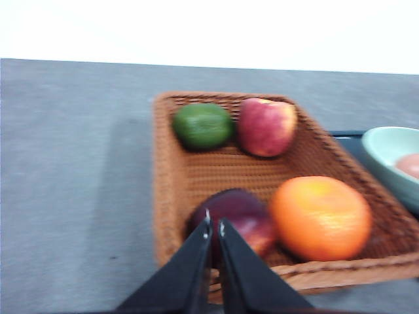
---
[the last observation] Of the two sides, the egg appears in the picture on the right.
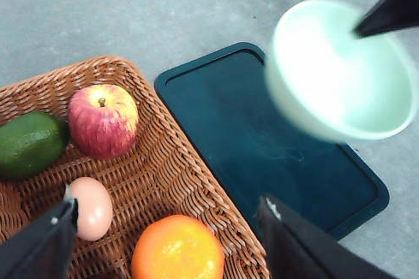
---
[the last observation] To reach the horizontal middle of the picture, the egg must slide right.
